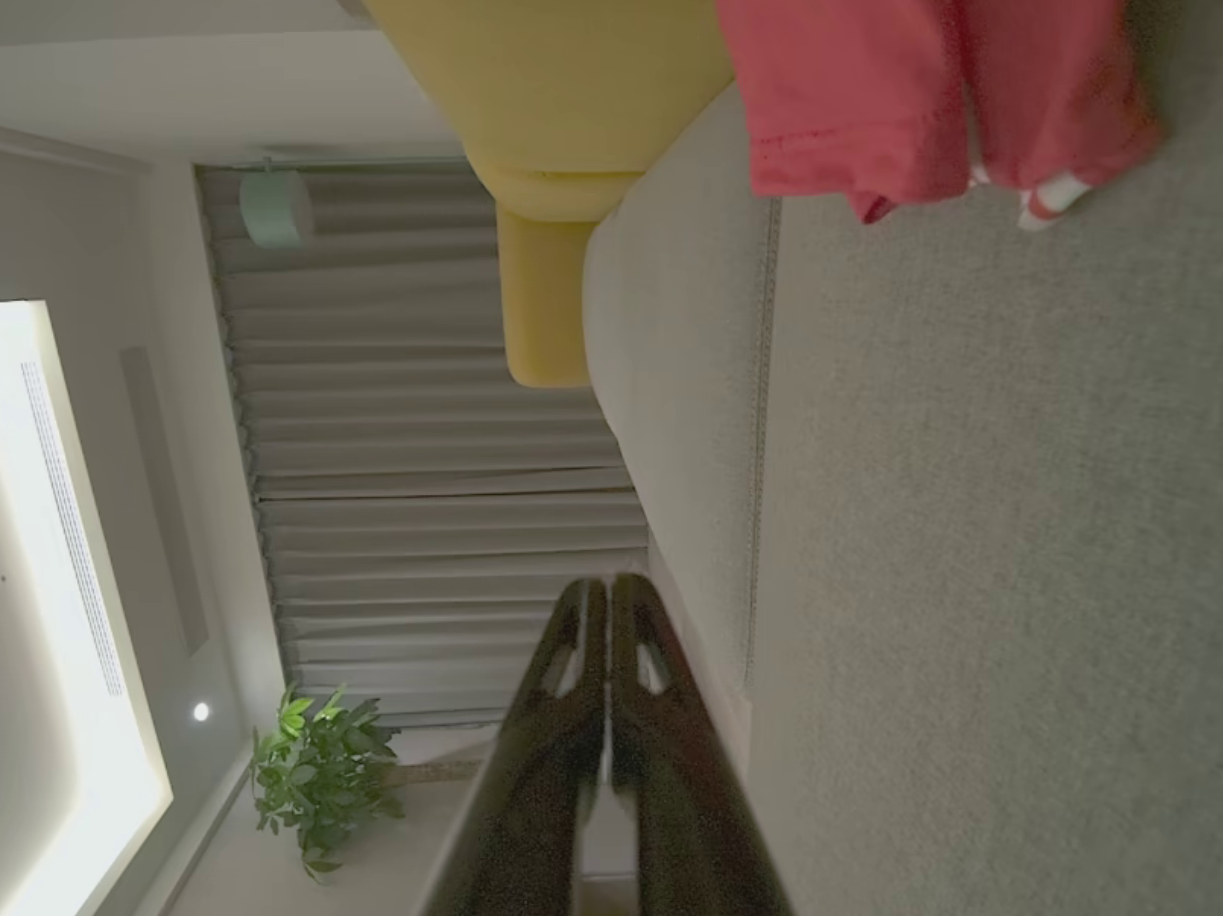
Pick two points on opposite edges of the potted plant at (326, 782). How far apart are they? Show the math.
True size ~ 58.4 cm
Edge pixels: (254, 788), (384, 778)
Size in pixels = sqrt((384 - 254)**2 + (788 - 778)**2) = 130 px
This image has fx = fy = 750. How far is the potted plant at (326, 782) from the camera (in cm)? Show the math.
Depth = focal length * true size / size in pixels = 750 * 58.4 / 130 = 336.9 cm
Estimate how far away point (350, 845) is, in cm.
347.2
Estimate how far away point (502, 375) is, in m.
3.733
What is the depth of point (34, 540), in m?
2.651
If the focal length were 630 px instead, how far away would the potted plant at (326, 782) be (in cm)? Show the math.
Depth = focal length * true size / size in pixels = 630 * 58.4 / 130 = 283.0 cm
